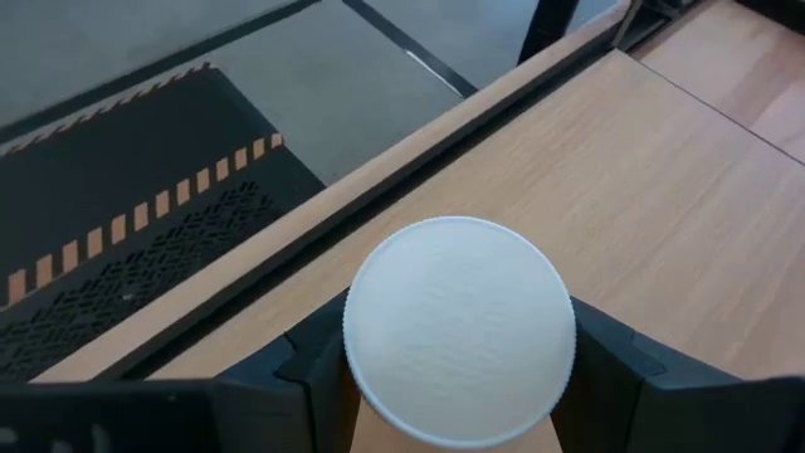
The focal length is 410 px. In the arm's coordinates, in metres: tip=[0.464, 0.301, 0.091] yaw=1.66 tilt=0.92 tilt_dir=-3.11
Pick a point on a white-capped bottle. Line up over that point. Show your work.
White-capped bottle: at (459, 330)
Spot straight below the gripper: (444, 301)
Error right in the image: about -0.002 m
Error up in the image: about -0.017 m
Image right, in the arm's axes = (cos(yaw), sin(yaw)) = (cos(1.66), sin(1.66)) = (-0.089, 0.996)
Image up, in the arm's axes = (-sin(yaw), cos(yaw)) = (-0.996, -0.089)
Move = error right * image right + error up * image up = -0.002 * (-0.089, 0.996) + (-0.017) * (-0.996, -0.089) = (0.017, 0.000) m
Goal = tip + move = (0.464, 0.301) + (0.017, 0.000) = (0.481, 0.301) m
Length of the move = sqrt(0.017^2 + 0.000^2) = 0.017 m
Already lined up (within 0.02 m)? 0.017 < 0.02, so yes
